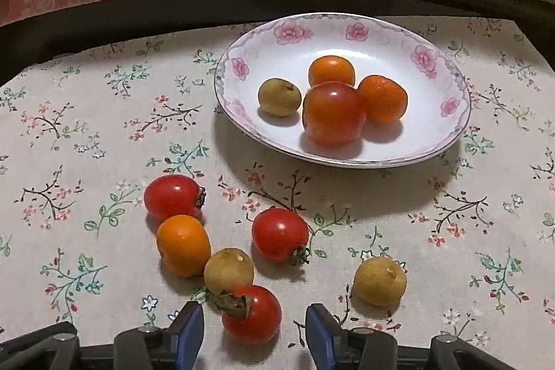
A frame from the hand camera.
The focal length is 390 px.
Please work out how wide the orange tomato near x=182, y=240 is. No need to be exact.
1 inch.
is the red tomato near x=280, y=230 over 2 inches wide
No.
